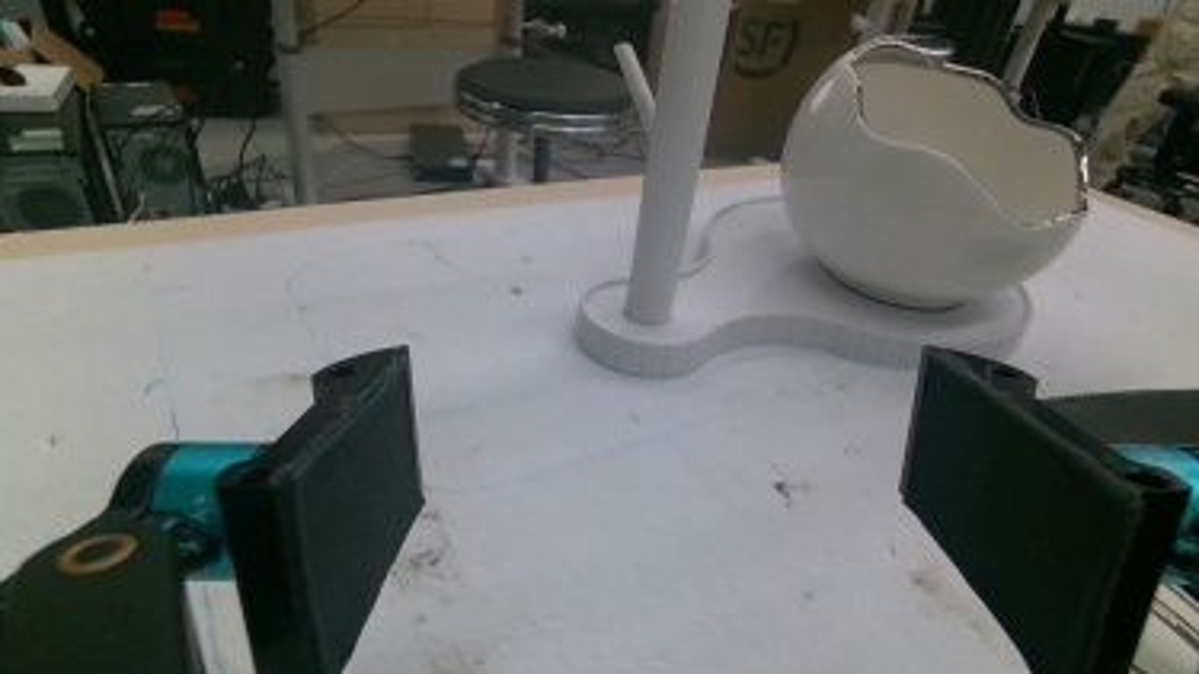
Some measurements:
**Would swinging the camera right bring the white bowl at column 932, row 183 closer to the middle of the image?**
yes

**If the camera pans right, will the white bowl at column 932, row 183 drift toward the middle of the frame?**
yes

